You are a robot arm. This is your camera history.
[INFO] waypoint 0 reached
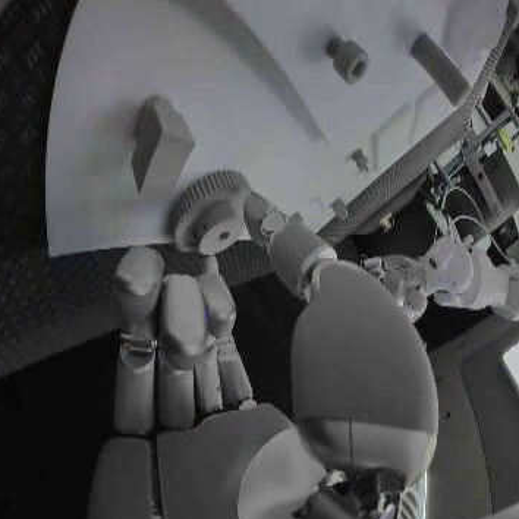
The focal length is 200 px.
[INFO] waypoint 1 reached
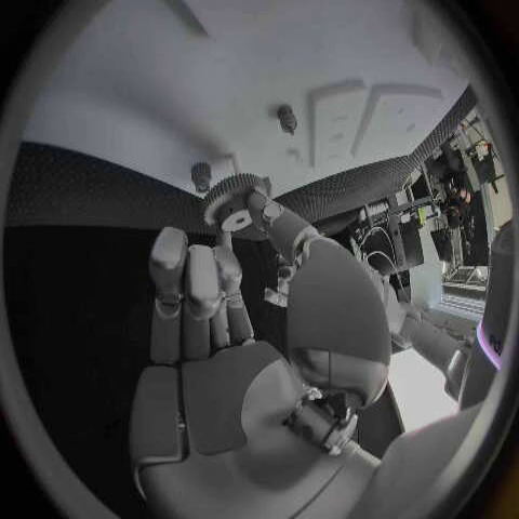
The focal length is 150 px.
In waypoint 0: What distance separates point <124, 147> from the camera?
approximately 67 mm

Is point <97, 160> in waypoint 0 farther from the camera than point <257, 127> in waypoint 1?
no

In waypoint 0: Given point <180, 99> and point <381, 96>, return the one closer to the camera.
point <180, 99>

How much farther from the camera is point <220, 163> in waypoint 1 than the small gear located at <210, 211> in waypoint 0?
30 mm

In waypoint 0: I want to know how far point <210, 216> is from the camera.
approximately 114 mm

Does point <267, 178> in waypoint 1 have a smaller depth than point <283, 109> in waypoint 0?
no

